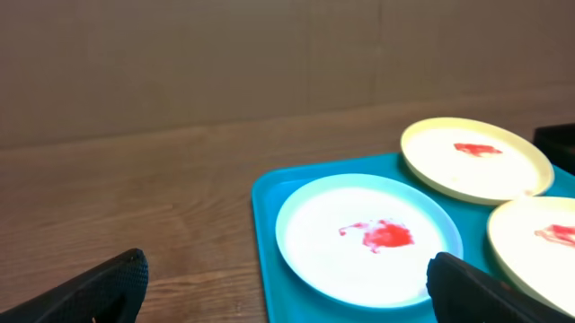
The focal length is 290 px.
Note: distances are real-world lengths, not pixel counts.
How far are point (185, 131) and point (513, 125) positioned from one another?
2.050 feet

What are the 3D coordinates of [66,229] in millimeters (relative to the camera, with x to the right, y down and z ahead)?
(-278, 83, 358)

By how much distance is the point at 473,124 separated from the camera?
1.519 feet

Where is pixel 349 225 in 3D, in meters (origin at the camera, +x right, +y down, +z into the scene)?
(0.067, 0.071, 0.330)

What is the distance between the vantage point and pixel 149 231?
34.8 cm

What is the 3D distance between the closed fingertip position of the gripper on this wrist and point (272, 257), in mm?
218

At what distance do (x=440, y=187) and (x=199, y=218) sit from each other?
303 mm

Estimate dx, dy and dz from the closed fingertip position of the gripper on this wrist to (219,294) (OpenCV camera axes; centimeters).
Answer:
(-6.6, 9.0, 17.7)

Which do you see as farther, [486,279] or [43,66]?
[43,66]

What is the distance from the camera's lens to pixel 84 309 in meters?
0.07

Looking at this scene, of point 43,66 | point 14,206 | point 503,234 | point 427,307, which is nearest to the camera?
point 427,307

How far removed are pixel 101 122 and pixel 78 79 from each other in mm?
86

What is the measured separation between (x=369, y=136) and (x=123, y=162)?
426mm

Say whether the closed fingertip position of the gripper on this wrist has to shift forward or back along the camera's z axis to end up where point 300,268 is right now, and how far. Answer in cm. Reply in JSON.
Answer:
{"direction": "forward", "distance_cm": 18.5}

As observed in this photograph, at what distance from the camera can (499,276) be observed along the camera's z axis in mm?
271

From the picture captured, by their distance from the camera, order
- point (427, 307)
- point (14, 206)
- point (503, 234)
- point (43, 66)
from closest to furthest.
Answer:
point (427, 307), point (503, 234), point (14, 206), point (43, 66)

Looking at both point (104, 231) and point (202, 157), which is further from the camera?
point (202, 157)

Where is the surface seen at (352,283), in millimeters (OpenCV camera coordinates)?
(57, 111, 268)

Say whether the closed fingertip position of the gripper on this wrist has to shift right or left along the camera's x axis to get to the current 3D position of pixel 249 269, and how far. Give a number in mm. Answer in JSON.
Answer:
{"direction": "left", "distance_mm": 41}

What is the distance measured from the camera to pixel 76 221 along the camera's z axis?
14.56 inches

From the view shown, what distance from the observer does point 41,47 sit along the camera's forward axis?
492 millimetres

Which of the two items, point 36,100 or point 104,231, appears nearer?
point 104,231

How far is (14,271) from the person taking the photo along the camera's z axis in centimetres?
30.6

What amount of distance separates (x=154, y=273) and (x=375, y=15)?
56.6 cm

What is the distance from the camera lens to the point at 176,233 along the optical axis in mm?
342

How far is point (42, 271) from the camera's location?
0.30 m

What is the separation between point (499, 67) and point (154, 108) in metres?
0.76
